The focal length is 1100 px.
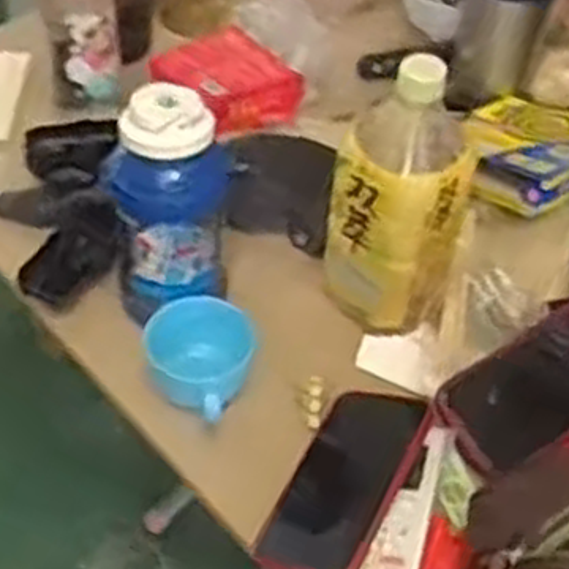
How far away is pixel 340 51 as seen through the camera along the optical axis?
1.15 m

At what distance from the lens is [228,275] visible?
0.87 meters

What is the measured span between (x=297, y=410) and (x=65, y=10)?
381 millimetres

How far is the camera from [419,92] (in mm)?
741

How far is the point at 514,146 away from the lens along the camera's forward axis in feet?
3.12

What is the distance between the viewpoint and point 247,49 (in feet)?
3.36

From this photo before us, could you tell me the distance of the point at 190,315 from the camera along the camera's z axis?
0.81 metres

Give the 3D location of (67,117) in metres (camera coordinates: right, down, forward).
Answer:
(-0.192, -0.146, 0.973)

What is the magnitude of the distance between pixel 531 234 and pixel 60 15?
0.42 meters

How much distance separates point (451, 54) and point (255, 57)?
176 mm

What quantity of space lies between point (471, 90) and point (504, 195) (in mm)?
172

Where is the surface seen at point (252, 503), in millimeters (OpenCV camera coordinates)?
(-22, 152, 756)

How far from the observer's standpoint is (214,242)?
32.18 inches

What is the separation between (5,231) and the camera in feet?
3.08

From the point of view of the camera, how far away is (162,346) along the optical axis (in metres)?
0.80

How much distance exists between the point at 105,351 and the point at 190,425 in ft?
0.32

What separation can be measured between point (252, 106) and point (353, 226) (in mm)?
234

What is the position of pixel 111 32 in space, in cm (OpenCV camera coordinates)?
(-14.8, -21.2, 95.0)
